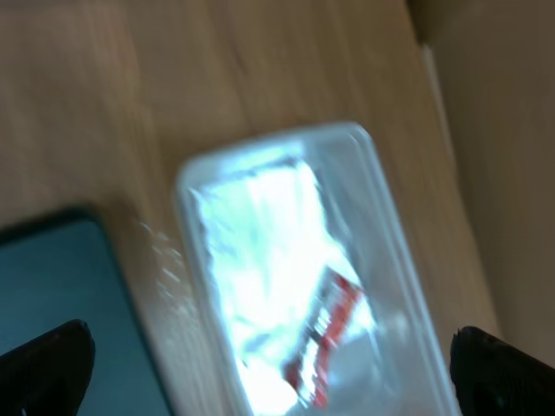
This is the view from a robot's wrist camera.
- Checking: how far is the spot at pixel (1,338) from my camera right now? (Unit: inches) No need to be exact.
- 13 inches
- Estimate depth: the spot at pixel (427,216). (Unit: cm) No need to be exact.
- 49 centimetres
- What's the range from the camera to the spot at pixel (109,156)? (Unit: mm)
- 391 millimetres
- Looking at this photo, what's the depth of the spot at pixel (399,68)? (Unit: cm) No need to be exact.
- 51 centimetres
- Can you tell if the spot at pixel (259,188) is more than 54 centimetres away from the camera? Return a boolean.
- false
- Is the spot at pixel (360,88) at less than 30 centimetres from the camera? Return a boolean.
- false
